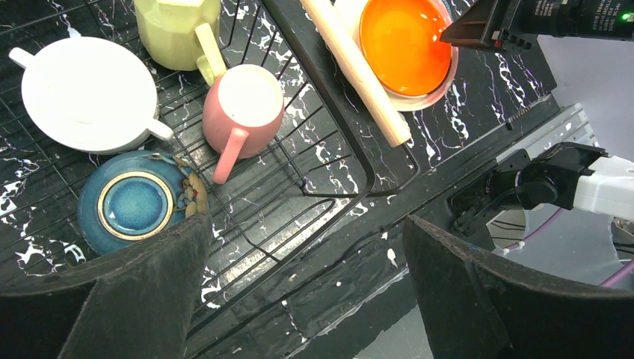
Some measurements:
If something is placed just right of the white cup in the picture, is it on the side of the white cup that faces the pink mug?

yes

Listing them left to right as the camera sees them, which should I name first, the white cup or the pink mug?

the white cup

